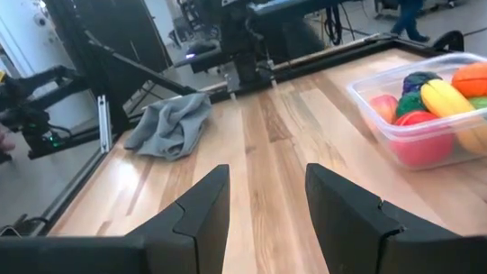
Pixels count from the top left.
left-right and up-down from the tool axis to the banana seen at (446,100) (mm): right 208, down 29
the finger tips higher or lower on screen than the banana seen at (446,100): lower
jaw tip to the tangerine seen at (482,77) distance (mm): 340
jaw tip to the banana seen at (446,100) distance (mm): 291
